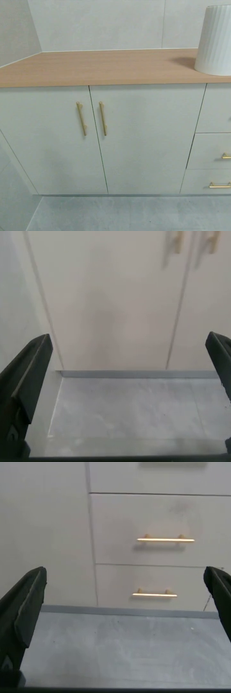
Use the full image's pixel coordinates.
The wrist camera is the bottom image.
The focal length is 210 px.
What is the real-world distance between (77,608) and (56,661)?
8.75 inches

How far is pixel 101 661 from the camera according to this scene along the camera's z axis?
30.14 inches

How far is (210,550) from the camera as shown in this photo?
648mm

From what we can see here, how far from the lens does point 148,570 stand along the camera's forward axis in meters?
0.713

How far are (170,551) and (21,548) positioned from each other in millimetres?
474

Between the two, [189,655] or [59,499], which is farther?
[189,655]

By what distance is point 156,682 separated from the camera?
71.3 centimetres

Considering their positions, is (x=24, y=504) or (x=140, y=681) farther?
(x=140, y=681)

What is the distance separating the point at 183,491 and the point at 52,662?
0.706 metres

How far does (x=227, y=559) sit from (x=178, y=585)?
181 mm

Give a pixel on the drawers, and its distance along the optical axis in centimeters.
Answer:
(164, 519), 57.8 centimeters

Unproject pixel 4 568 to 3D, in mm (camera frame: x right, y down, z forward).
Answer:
(-396, -33, 733)

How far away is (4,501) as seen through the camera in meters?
0.554

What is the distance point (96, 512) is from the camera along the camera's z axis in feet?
1.865

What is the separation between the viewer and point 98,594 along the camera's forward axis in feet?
2.677

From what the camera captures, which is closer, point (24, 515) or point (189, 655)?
point (24, 515)

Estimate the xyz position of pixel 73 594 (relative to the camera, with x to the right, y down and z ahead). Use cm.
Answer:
(-16.6, 6.7, 82.3)

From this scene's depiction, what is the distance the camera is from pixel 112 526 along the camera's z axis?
1.960 ft
